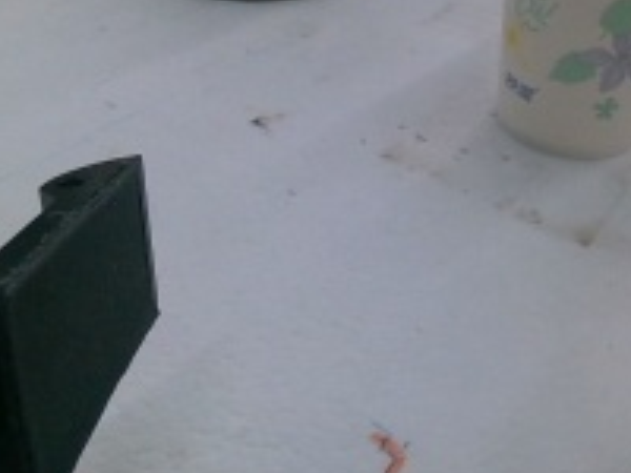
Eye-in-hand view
Guess how far point (86, 279) is from the lens. Give it in centimeters. Roughly is fine.
Roughly 8 centimetres
Guess how far point (228, 256) is from the lens. Give it in centimeters. Roughly is fine.
Roughly 19 centimetres
Guess how far point (20, 222) is from the lens. Give it in centimeters. Roughly is fine.
Roughly 21 centimetres
Guess how far point (260, 11) is from the lens. Give it in centimeters. Roughly is fine.
Roughly 32 centimetres
Guess how far point (395, 181) is from the lens. Give it in centimeters. Roughly is fine.
Roughly 22 centimetres
